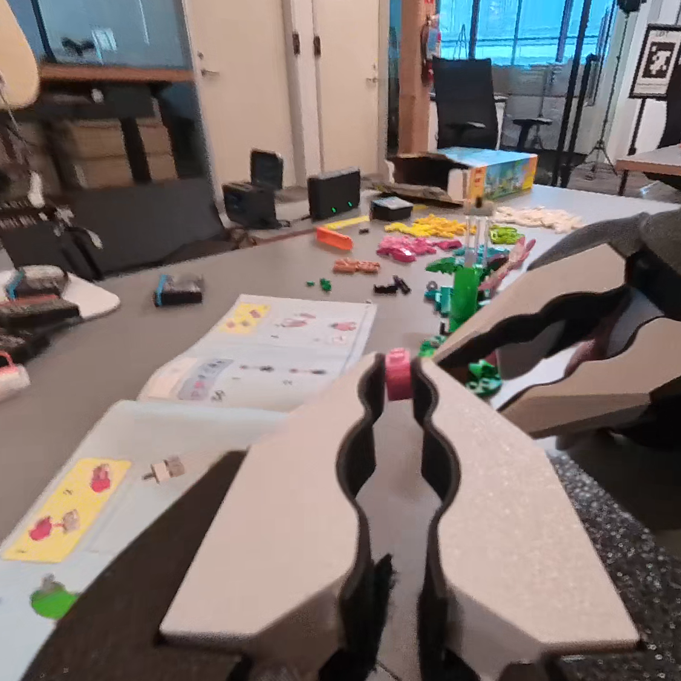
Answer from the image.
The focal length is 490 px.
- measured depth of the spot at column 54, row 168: 385.1 cm
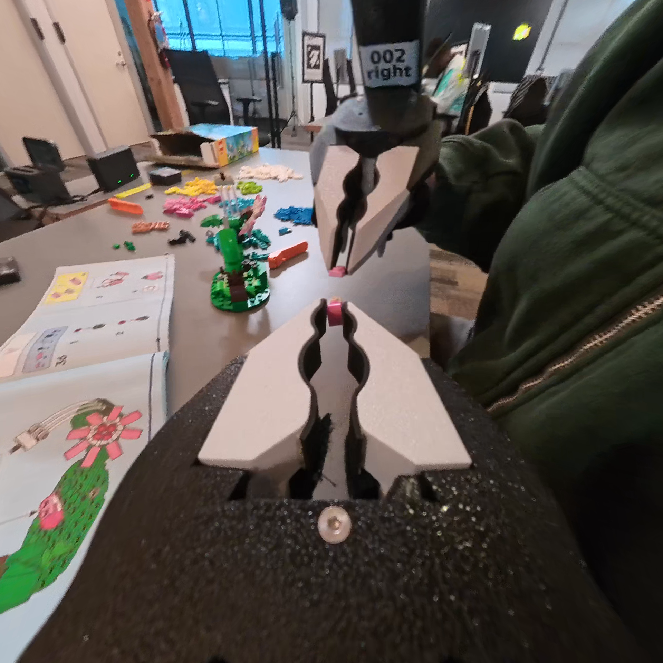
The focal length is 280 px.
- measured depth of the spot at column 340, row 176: 18.7 cm
